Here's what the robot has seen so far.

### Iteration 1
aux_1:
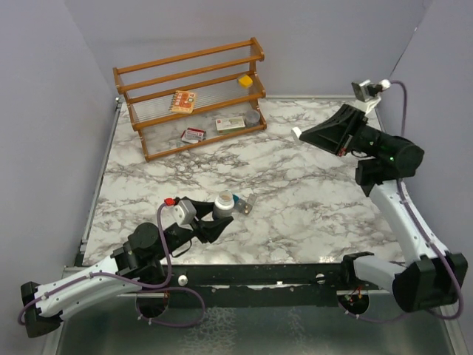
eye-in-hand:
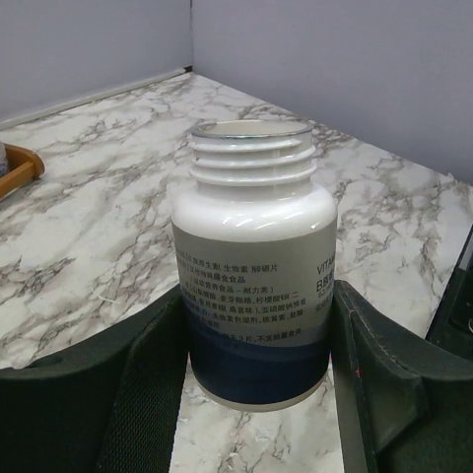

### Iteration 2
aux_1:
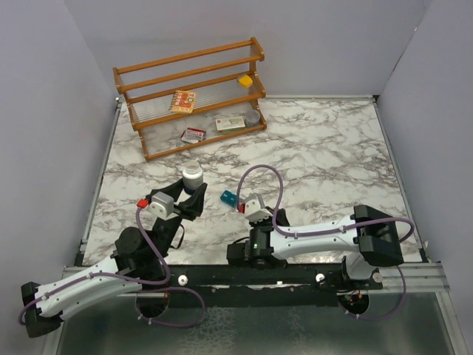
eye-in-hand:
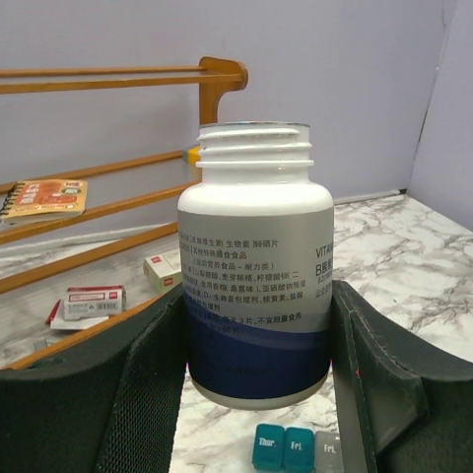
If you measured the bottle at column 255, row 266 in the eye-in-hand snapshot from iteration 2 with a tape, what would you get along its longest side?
Roughly 8.4 centimetres.

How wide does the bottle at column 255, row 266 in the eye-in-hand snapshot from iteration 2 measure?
The bottle at column 255, row 266 in the eye-in-hand snapshot from iteration 2: about 4.6 centimetres.

